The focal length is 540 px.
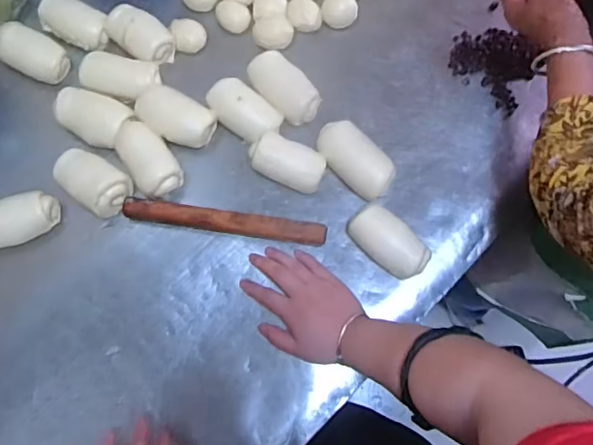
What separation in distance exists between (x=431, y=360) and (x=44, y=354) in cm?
44.1

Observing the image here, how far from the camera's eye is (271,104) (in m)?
0.674

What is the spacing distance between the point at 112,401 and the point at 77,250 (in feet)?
0.600

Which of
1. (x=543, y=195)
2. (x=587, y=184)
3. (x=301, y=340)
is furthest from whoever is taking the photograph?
(x=301, y=340)

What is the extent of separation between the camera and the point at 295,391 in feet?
2.002

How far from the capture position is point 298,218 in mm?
662

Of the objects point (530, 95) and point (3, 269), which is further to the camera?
point (530, 95)

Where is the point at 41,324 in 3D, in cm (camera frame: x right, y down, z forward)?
(-29.7, 11.9, 62.5)

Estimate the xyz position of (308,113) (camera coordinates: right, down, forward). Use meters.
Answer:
(0.014, -0.136, 0.671)

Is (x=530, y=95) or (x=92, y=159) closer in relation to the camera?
(x=92, y=159)

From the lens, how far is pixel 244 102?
0.658 meters

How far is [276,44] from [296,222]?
0.253m

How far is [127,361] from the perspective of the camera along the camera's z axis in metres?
0.615

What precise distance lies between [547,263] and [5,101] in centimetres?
74.8

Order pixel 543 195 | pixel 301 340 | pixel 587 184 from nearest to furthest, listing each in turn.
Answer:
pixel 587 184, pixel 543 195, pixel 301 340

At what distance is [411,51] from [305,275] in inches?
13.50

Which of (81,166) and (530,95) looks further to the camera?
(530,95)

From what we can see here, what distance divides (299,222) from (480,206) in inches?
9.02

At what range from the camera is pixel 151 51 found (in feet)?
2.274

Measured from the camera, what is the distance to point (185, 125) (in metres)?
0.661

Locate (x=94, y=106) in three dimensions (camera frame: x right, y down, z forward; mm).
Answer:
(-244, -140, 649)

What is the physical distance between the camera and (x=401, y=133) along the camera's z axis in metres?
0.694

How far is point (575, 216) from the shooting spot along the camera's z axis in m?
0.481
